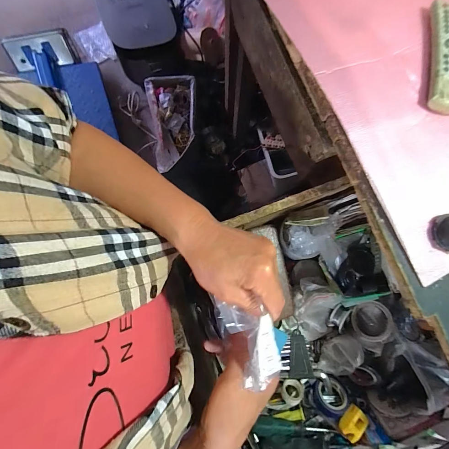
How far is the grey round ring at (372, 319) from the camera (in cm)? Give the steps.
Edges: (351, 321), (393, 322)
Real size ≈ 6.7 cm
Size in the image = √((393 − 351)² + (322 − 321)²) = 42 px
Focal length ≈ 260 px
Depth = focal length × real size / size in the image = 260 × 6.7 / 42 = 41.5 cm
